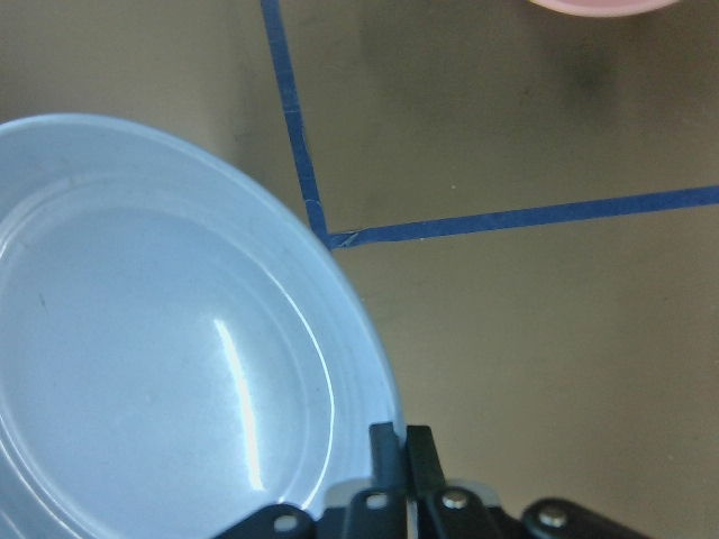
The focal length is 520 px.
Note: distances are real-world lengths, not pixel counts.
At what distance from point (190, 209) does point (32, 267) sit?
6.6cm

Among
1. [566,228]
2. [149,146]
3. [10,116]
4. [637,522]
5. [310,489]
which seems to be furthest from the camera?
[637,522]

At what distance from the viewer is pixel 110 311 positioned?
0.598ft

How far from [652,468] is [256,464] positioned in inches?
10.42

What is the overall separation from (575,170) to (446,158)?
2.66 inches

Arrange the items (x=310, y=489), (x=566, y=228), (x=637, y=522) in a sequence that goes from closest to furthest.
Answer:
(x=310, y=489) < (x=566, y=228) < (x=637, y=522)

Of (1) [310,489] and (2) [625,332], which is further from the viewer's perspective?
(2) [625,332]

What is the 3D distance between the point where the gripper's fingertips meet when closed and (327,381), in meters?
0.03

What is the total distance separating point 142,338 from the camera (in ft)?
0.60

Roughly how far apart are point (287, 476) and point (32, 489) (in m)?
0.10

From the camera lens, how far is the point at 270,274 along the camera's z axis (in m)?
0.17

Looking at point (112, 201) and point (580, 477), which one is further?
point (580, 477)

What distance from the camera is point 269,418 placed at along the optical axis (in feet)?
0.60

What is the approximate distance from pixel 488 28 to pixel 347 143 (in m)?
0.09

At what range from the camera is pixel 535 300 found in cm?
30.0

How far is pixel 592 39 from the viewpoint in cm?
25.2

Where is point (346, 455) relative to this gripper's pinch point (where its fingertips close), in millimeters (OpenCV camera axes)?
(-17, 4, 15)

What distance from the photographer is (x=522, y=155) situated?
0.28 metres

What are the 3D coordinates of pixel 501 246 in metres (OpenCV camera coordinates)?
(0.079, -0.014, 0.293)

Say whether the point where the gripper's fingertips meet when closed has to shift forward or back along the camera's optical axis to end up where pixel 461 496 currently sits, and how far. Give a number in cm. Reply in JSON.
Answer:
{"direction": "back", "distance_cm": 4.7}

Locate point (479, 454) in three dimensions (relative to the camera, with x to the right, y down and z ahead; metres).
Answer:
(0.078, 0.120, 0.343)

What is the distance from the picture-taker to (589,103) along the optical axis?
262mm

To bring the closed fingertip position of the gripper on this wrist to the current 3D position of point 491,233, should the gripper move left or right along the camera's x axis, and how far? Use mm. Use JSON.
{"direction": "right", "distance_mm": 61}

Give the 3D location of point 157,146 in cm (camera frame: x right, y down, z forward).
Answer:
(-5.9, -3.6, 15.1)

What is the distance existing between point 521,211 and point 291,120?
0.14m

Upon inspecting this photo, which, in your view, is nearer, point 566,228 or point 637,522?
point 566,228

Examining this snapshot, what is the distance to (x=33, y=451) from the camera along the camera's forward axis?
0.20 meters
